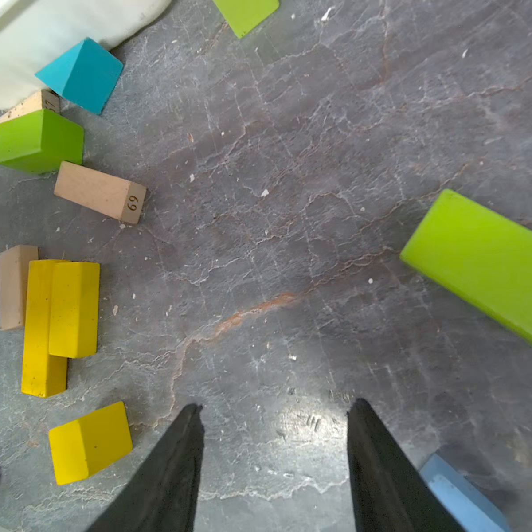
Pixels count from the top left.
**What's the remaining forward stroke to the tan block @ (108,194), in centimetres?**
about 13.1cm

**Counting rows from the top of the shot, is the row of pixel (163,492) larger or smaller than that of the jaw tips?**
larger

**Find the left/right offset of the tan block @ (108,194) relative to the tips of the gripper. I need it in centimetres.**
left: 11.0cm

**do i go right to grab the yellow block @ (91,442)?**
no

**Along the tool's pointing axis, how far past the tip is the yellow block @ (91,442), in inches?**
about 1.8in

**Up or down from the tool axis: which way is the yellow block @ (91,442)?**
down

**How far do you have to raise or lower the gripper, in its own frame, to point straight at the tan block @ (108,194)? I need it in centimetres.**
up: 3.4cm

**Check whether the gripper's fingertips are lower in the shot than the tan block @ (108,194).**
yes

